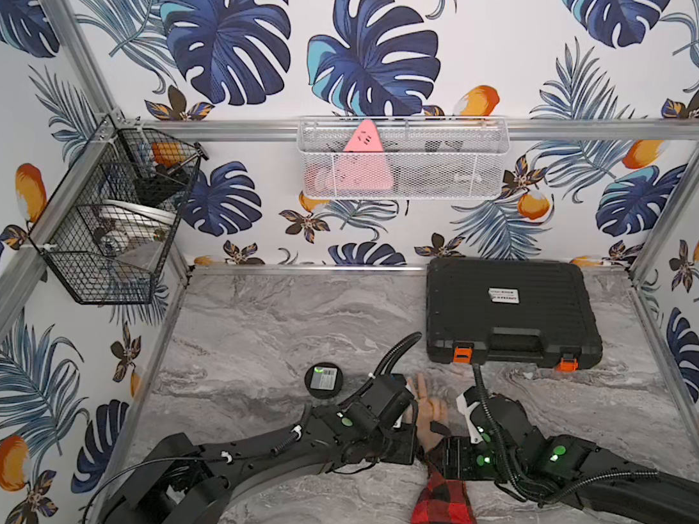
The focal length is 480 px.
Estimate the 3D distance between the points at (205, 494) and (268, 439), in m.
0.112
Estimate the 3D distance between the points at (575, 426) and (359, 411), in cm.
51.5
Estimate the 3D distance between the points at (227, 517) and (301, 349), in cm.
38.1
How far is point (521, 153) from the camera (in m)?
1.015
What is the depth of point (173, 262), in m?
1.216
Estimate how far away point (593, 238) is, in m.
1.207
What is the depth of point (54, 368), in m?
0.798
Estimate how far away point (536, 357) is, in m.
1.015
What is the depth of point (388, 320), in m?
1.143
